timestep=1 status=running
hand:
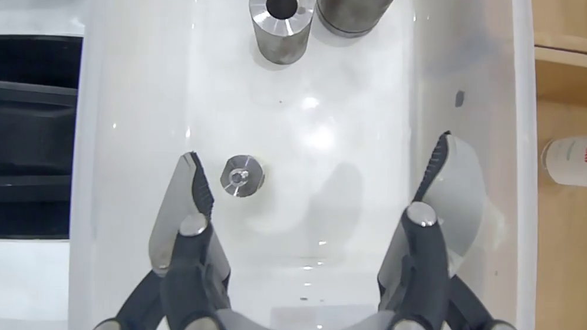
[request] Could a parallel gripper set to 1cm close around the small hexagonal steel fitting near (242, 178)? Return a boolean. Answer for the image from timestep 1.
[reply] False
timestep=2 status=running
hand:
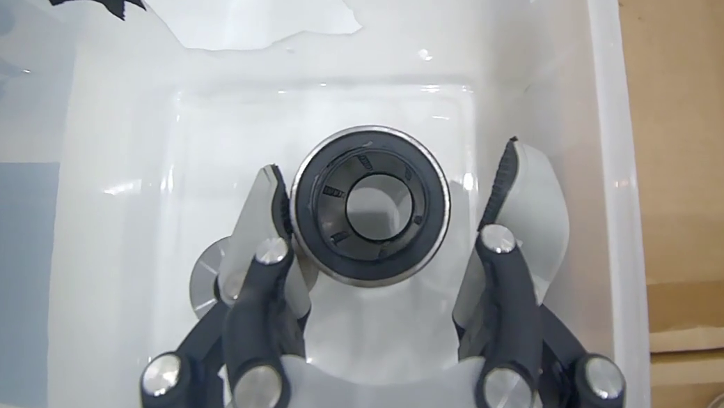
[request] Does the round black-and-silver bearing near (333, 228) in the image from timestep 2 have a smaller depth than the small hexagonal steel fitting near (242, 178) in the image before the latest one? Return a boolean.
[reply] True
